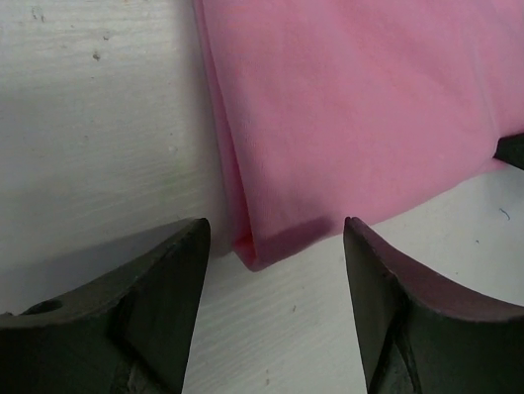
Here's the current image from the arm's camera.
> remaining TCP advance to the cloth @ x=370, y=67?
2.8 in
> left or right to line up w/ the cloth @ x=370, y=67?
right
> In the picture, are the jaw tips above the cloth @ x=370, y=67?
no
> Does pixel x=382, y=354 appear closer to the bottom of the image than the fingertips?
yes
